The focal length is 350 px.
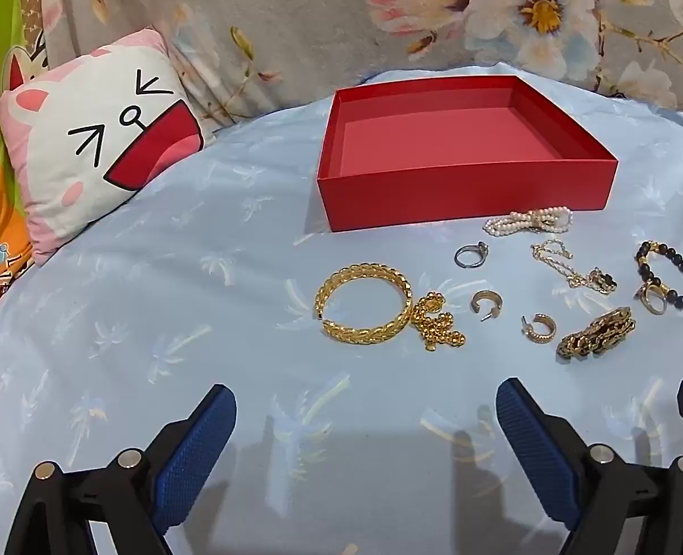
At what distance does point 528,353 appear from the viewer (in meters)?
0.154

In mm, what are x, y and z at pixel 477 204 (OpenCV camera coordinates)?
(101, -56, 243)

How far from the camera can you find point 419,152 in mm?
340

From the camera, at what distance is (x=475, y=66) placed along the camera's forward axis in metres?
0.442

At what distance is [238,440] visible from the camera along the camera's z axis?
14.7 centimetres

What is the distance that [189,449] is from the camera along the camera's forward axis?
79mm

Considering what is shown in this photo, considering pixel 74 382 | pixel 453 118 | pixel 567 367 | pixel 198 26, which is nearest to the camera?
pixel 567 367

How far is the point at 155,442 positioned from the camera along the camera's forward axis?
77 mm

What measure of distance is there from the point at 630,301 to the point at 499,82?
34.6 cm

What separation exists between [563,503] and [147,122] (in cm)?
60.6

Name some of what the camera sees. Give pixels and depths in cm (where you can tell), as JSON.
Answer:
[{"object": "gold bangle", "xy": [364, 304]}, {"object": "cat-face pillow", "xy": [98, 145], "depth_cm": 39.7}, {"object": "black bead bracelet", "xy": [671, 275]}, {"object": "black clover", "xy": [604, 281], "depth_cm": 17.4}, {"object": "gold watch band", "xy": [598, 340]}, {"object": "empty red box", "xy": [468, 185], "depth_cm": 23.2}]

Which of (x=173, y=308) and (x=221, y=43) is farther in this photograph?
(x=221, y=43)

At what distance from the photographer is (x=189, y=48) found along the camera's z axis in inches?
19.70

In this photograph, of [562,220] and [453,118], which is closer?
[562,220]

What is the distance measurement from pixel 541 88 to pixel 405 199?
0.341 metres

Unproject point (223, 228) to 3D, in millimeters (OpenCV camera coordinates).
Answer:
(-112, -46, 314)

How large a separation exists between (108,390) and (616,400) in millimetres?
292

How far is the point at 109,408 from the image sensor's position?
6.75 inches
